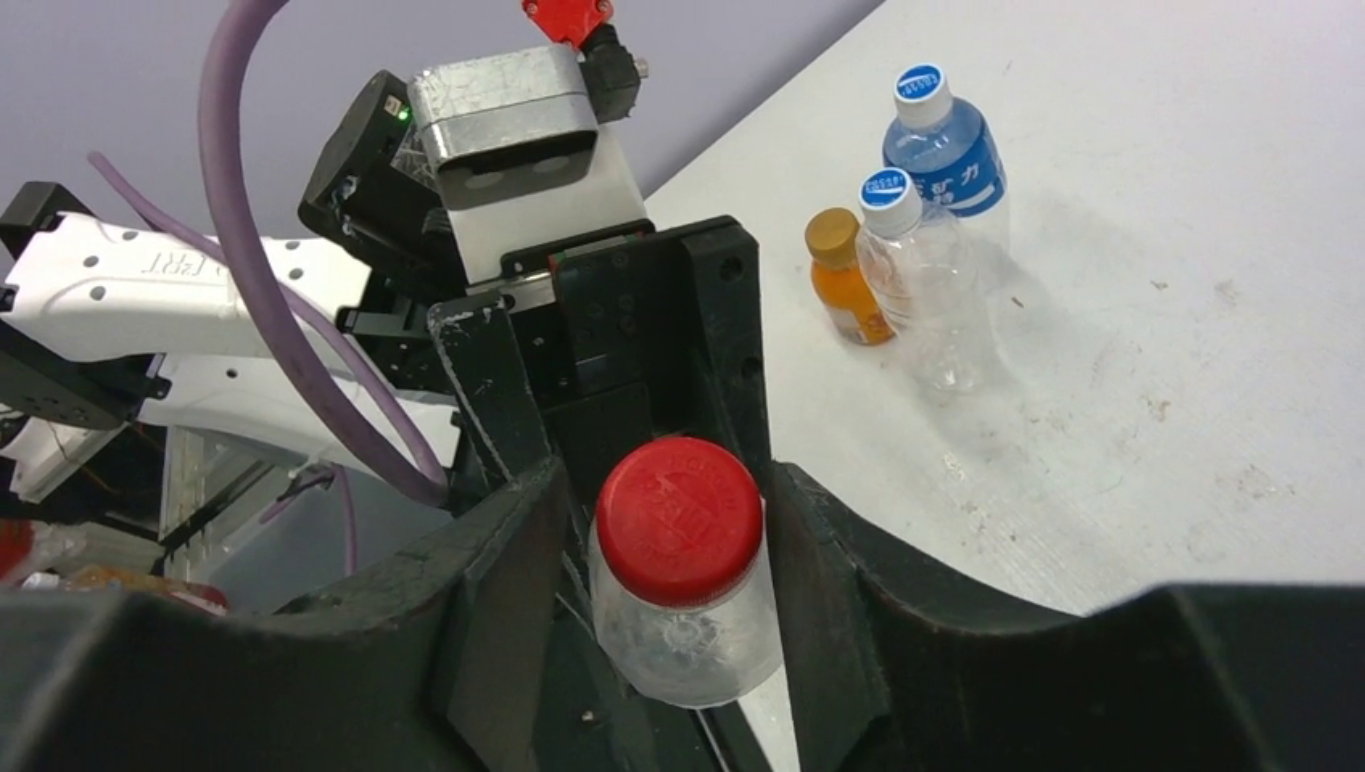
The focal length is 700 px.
1. If the column index for the blue-labelled bottle seen at 940,145 were accidentally copied from the red cap seen at 680,507, would it be too small or too large, with columns numbered left to right?
too small
2. If an object sitting exactly at the photo's centre swapped places with the blue-and-white bottle cap seen at 921,84, which way would that object move, left or right?
right
3. Which way in the image would the red cap seen at 680,507 need to slide to cover the blue-labelled bottle seen at 940,145, right or left?
right
4. If this picture were rotated 90 degrees clockwise, which of the blue-and-white bottle cap seen at 921,84 or the red cap seen at 680,507 would be further left?
the red cap
5. Which of the blue-labelled bottle seen at 940,145 or the red cap seen at 680,507 would a ball rolled straight from the camera at constant speed hit first, if aimed at each in turn?
the red cap
